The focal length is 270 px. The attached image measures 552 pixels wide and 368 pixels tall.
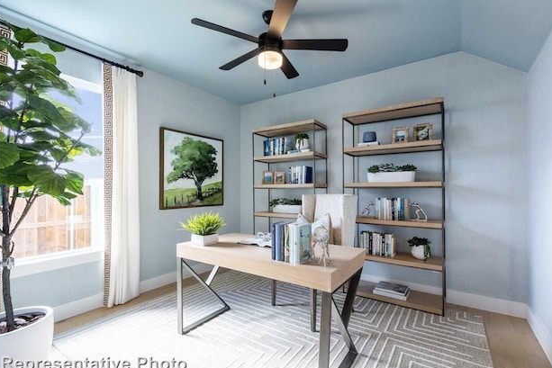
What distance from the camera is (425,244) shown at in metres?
2.65

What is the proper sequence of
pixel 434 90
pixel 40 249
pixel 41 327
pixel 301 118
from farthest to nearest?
pixel 301 118 → pixel 434 90 → pixel 40 249 → pixel 41 327

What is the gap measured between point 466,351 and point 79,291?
3293 millimetres

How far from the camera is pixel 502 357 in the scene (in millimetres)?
1854

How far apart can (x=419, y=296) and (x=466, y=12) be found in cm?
257

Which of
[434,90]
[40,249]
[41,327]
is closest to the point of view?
[41,327]

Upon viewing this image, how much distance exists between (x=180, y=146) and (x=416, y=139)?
277 centimetres

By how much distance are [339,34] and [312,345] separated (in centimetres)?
259

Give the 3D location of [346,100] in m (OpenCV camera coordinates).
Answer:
(0.90, -1.07, 3.43)

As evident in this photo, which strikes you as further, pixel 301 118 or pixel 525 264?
pixel 301 118

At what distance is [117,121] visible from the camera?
2.76 meters

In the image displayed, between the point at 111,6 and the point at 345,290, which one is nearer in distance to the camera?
the point at 111,6

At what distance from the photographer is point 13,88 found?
1470 millimetres

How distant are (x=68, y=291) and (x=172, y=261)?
1.07m

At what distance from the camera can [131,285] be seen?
112 inches

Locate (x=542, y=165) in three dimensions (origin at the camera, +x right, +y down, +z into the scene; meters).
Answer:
(2.01, -0.14, 2.02)

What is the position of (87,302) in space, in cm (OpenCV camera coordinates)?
(-182, 115, 259)

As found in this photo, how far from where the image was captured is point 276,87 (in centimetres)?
367

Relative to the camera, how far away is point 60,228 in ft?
8.39

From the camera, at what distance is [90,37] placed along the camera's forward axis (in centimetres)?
243

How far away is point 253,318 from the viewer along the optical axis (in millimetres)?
2405

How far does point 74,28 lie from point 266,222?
3054 millimetres
